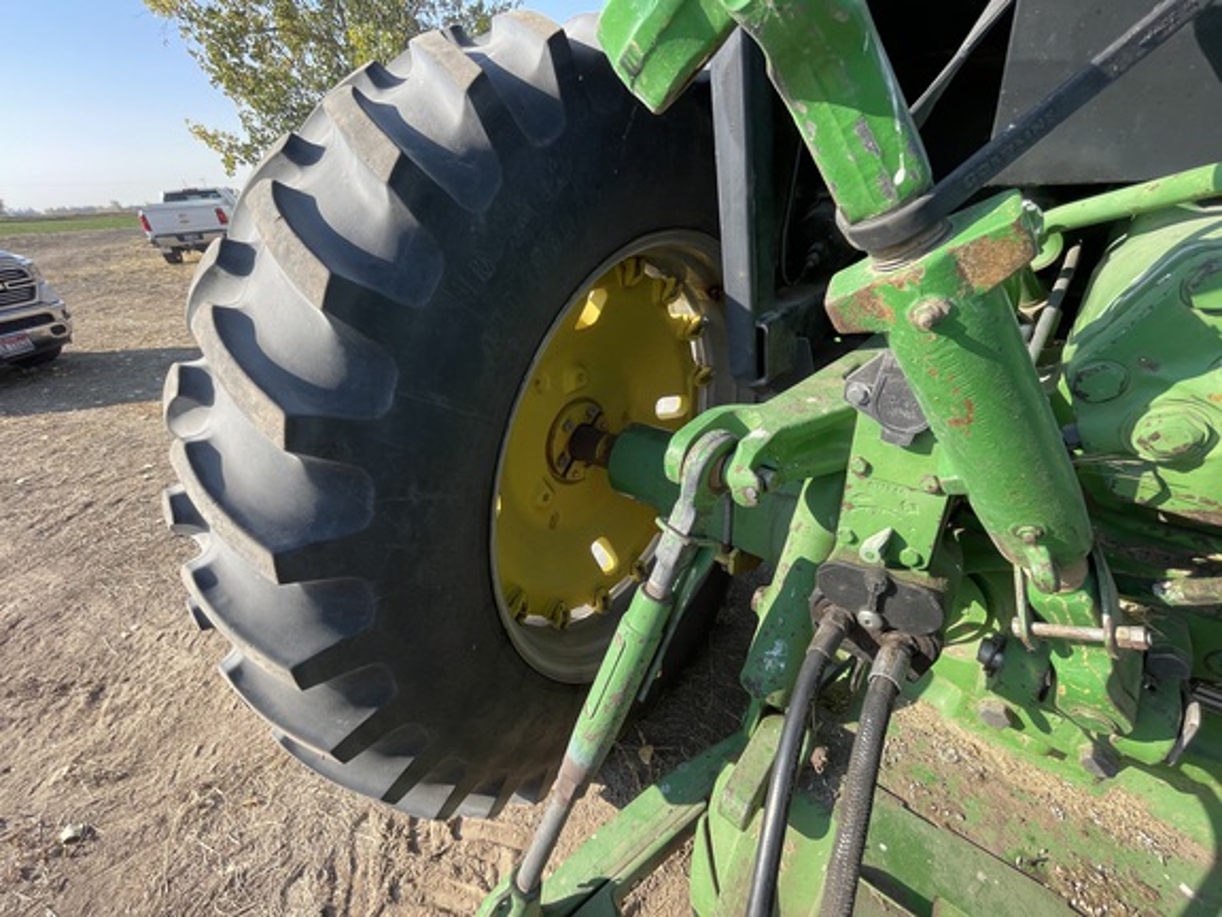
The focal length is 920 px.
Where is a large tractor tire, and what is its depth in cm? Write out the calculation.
Location: (440, 408)
Edges: (351, 784), (529, 13)
Apparent size = √((529 - 351)² + (784 - 13)²) = 791 px
True size ≈ 168.6 cm
Depth = focal length · true size / apparent size = 920 · 168.6 / 791 = 196.1 cm
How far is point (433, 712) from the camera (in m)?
2.06
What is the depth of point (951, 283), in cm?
119.5
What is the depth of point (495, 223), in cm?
189.5
